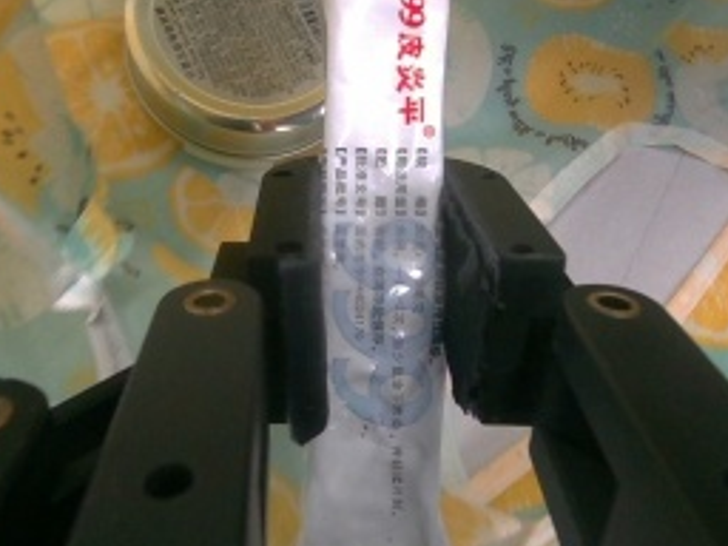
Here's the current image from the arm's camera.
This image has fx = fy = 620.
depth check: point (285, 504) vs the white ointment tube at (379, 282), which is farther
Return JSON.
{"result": "point (285, 504)"}
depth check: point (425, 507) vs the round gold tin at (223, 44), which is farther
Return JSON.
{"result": "round gold tin at (223, 44)"}
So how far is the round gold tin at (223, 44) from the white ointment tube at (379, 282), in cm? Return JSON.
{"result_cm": 10.9}
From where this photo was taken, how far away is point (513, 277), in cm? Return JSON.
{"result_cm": 8.0}
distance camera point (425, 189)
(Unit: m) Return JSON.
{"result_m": 0.087}
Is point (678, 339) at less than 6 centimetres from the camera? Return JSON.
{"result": false}
